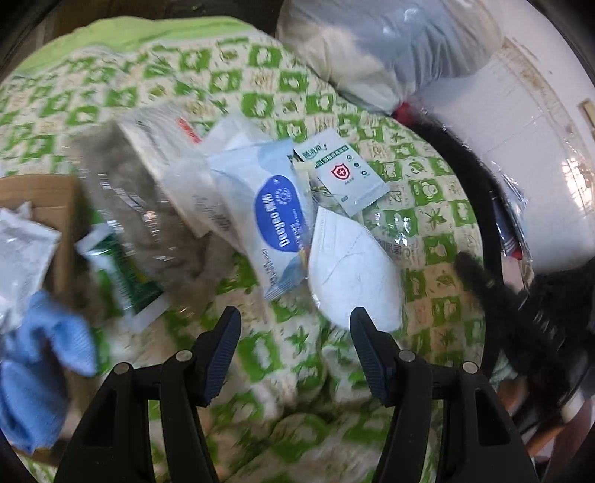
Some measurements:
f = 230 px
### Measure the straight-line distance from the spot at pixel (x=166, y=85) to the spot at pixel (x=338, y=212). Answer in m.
Best guess: 0.259 m.

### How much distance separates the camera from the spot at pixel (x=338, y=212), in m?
The camera is 0.265 m from the spot at pixel (x=338, y=212).

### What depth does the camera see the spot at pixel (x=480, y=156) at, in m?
Roughly 0.276 m from the viewpoint.

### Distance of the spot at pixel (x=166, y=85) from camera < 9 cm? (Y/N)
N

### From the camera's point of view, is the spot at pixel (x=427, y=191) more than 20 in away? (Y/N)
N

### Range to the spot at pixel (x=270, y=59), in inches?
About 9.0 in from the camera.

